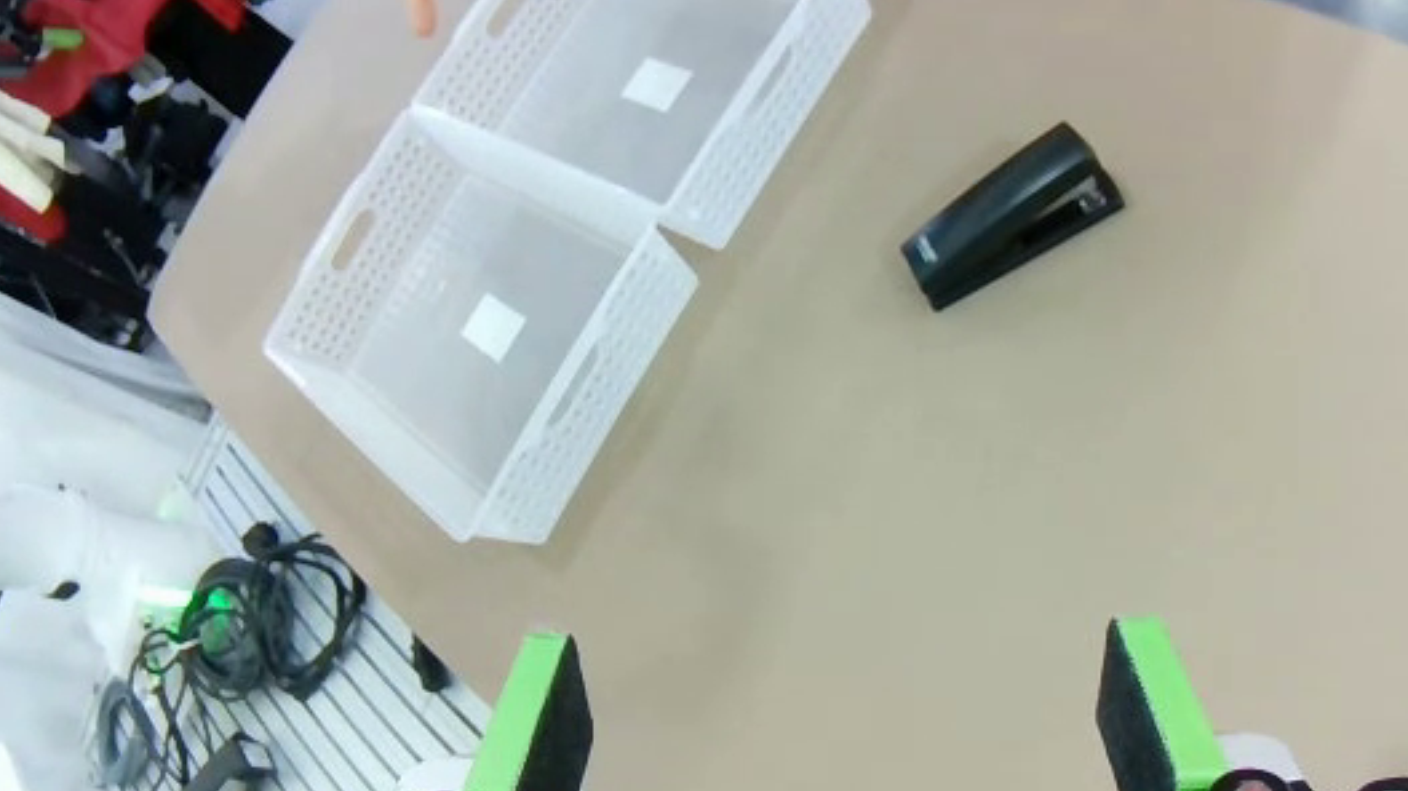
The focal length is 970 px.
[request] How long does the stapler at 1013,212 measure from end to end? Use a full sentence.
[reply] The object referred to as the stapler at 1013,212 is roughly 0.113 m long.
